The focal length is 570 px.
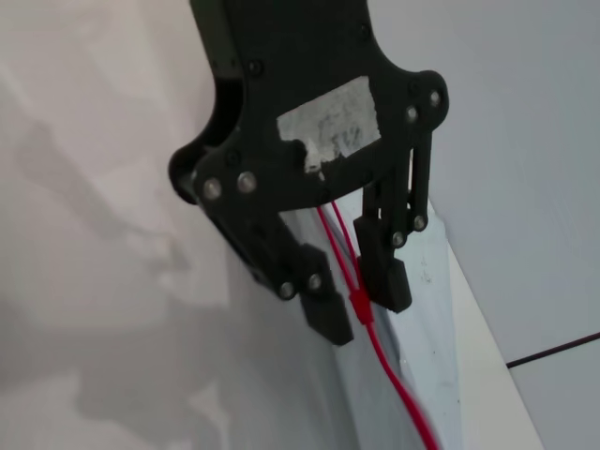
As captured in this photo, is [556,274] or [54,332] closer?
[54,332]

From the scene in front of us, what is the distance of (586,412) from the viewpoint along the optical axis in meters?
0.40

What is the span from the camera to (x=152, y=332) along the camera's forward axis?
26.0cm

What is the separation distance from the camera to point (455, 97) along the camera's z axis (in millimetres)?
457

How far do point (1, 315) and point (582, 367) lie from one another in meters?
0.36

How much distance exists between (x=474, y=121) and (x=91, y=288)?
1.047ft

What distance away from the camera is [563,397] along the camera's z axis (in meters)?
0.41

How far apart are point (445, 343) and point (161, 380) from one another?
218mm

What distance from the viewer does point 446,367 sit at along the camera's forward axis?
390mm

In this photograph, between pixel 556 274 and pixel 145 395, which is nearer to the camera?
pixel 145 395

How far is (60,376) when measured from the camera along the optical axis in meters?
0.23

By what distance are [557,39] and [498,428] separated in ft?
0.90

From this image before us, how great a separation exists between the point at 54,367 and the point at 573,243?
33.6 cm

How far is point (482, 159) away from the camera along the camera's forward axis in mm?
444

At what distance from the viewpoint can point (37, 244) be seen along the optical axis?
0.790ft

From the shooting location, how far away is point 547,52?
0.41m

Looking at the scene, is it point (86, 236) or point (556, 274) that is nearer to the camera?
point (86, 236)

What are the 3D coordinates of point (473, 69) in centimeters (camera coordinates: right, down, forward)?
(13.1, -12.2, 44.6)

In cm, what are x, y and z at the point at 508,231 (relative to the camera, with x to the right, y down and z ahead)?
(15.3, 0.4, 43.2)

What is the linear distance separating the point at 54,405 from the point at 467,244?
0.33m

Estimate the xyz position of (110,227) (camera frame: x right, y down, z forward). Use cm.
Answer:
(-9.1, 0.0, 26.5)
